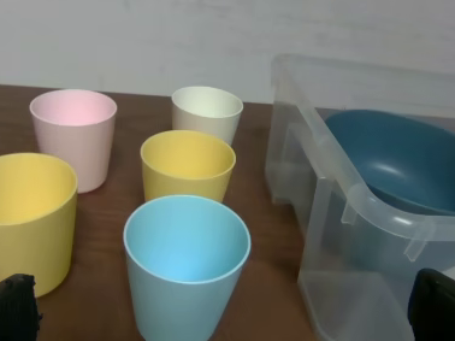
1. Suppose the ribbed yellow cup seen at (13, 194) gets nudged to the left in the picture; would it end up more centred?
No.
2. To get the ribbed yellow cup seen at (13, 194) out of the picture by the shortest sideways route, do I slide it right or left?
Left.
